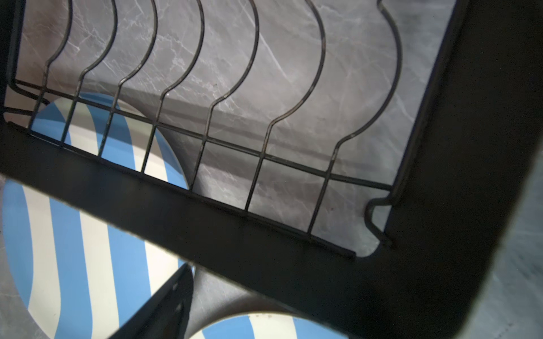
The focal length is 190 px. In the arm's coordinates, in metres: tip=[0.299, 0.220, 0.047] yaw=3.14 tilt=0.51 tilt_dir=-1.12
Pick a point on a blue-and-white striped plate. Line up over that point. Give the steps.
Blue-and-white striped plate: pixel (87, 272)
Spot straight below the gripper: (279, 245)
Gap right in the image ≈ -0.175 m
Gap up in the image ≈ -0.040 m
Image right, in the arm's axes = (cos(yaw), sin(yaw)) = (cos(3.14), sin(3.14)) = (-1.000, 0.002)
Image up, in the arm's axes = (-sin(yaw), cos(yaw)) = (-0.002, -1.000)
Move = gap right × image right + gap up × image up = -0.175 × (-1.000, 0.002) + (-0.040) × (-0.002, -1.000) = (0.175, 0.040) m
Goal = tip + move = (0.299, 0.220) + (0.175, 0.040) = (0.474, 0.260) m
Length of the move = √(0.175² + 0.040²) = 0.180 m
Lined up before moving (within 0.02 m)? 0.180 ≥ 0.02, so no
